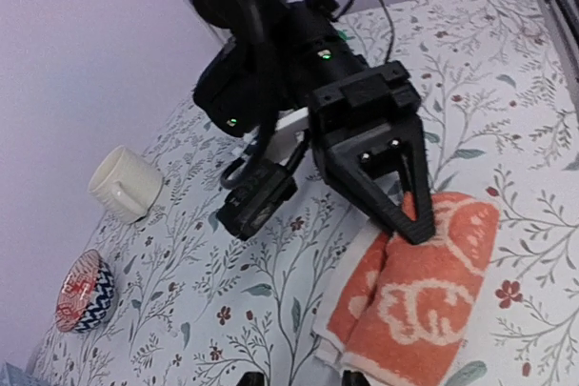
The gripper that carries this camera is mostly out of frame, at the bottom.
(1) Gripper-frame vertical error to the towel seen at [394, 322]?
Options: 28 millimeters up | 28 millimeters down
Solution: 28 millimeters down
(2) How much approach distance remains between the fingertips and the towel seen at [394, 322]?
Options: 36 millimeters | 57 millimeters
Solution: 57 millimeters
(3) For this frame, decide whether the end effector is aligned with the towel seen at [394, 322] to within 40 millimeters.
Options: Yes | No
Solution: No
